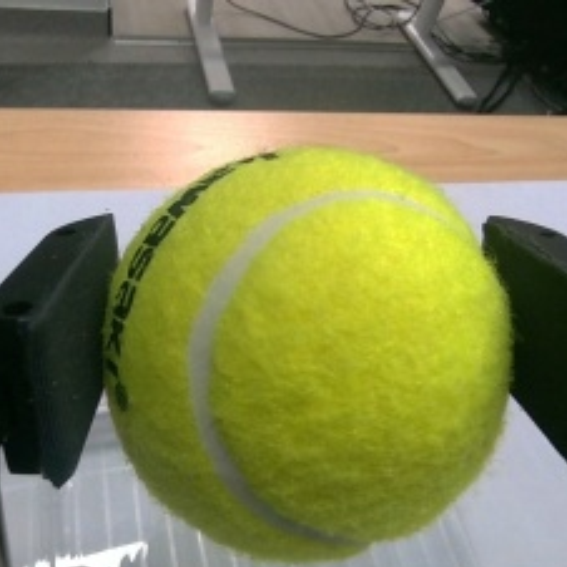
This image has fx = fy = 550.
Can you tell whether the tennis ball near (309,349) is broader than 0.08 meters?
no
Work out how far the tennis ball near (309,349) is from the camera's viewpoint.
Its depth is about 2.3 inches.
